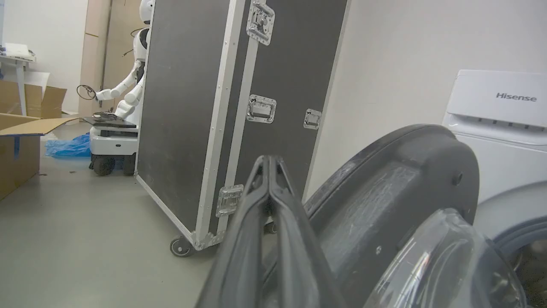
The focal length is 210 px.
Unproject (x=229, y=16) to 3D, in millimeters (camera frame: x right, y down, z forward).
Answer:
(-140, -442, 689)

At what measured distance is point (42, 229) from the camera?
935mm

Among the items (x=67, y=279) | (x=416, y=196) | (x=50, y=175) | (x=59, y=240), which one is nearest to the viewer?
(x=416, y=196)

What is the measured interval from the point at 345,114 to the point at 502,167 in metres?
0.845

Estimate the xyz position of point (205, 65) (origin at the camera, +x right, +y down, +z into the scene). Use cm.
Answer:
(-24.8, -31.2, 78.4)

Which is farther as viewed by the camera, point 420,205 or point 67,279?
point 67,279

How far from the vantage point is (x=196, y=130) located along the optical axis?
82.3 centimetres

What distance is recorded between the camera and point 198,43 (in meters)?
0.820

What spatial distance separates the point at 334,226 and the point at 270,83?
0.792 metres

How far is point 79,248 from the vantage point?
876 millimetres

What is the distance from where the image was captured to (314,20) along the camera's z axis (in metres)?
0.958

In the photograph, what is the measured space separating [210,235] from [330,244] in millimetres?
822

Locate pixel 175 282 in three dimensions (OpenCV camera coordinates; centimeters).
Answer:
(-38.0, 52.7, 81.3)

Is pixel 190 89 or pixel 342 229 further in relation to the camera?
pixel 190 89

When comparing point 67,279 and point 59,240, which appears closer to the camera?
point 67,279

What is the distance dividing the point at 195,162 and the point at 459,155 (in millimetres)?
786

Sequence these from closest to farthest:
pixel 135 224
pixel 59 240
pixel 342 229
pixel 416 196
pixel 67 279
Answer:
pixel 342 229 < pixel 416 196 < pixel 67 279 < pixel 59 240 < pixel 135 224

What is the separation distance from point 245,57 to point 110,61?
14.986ft

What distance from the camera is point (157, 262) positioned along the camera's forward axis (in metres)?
0.894

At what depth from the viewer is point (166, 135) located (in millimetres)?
1018

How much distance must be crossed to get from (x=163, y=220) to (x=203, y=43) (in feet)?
3.270

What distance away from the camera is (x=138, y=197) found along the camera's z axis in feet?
4.742

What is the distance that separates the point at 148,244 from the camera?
3.248 ft
